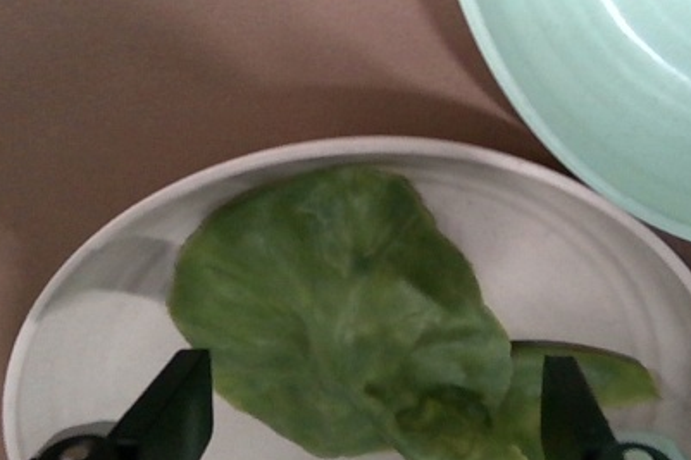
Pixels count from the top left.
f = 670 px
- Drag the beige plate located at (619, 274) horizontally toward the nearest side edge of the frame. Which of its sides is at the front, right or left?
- Right
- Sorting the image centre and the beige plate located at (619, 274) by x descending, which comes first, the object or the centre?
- The object
